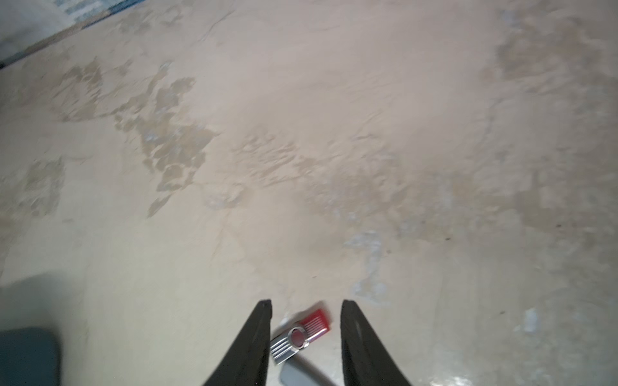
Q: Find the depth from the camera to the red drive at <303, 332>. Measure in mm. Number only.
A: 184
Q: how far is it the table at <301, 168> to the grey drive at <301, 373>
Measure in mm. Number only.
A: 172
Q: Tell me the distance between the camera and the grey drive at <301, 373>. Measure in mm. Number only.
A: 181
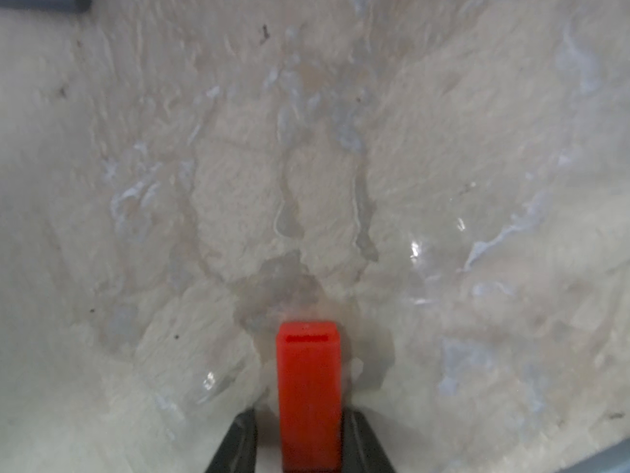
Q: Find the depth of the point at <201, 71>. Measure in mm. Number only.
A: 78
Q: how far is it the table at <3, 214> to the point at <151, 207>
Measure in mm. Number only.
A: 38
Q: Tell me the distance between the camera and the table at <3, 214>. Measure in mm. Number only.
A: 80
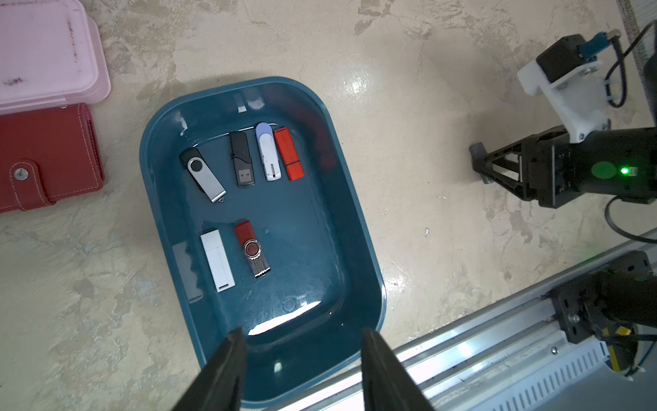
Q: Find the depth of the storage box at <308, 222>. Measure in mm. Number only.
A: 283
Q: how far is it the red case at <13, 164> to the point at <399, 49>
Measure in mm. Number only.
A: 425
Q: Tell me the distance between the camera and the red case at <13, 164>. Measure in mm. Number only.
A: 190
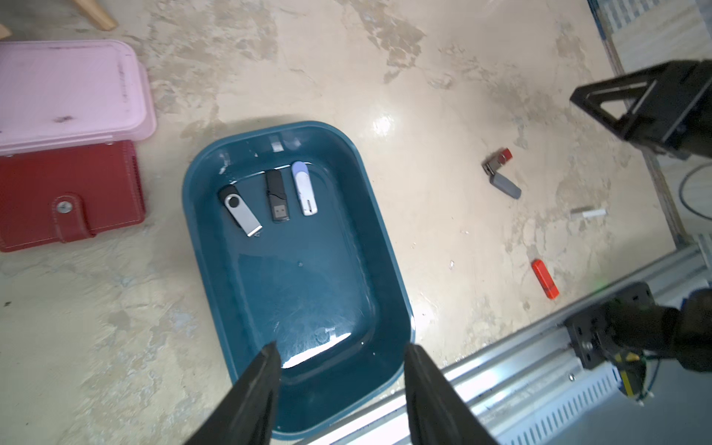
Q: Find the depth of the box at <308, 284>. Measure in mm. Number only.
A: 277
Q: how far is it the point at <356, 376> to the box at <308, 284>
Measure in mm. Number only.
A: 99
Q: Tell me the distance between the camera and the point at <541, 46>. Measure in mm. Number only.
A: 460
